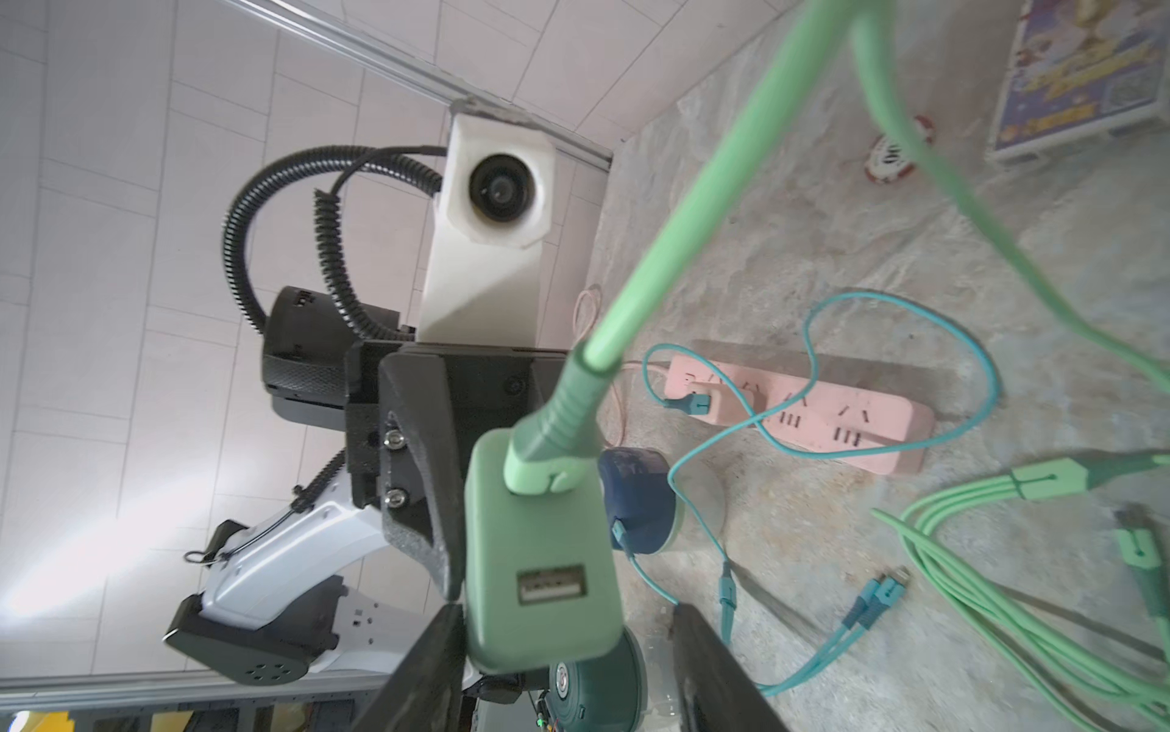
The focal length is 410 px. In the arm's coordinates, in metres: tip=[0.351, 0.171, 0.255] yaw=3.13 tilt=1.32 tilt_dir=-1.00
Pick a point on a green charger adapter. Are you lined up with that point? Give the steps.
Green charger adapter: at (542, 577)
Where the gripper would land if lowered straight down: (1053, 626)
Offset right in the image ~ 0.013 m (as if seen from straight overhead; perspective puts the point's pixel left of the landing spot)
Offset up in the image ~ 0.008 m
Image right, in the arm's axes = (cos(yaw), sin(yaw)) = (cos(3.13), sin(3.13)) = (-1.000, 0.012)
Image up, in the arm's axes = (-sin(yaw), cos(yaw)) = (-0.012, -1.000)
Move = offset right * image right + offset up * image up = 0.013 * (-1.000, 0.012) + 0.008 * (-0.012, -1.000) = (-0.013, -0.008) m
New position = tip + move = (0.351, 0.171) + (-0.013, -0.008) = (0.338, 0.163) m
Distance to move = sqrt((-0.013)**2 + (-0.008)**2) = 0.015 m
Lined up (within 0.02 m)? 0.015 < 0.02, so yes
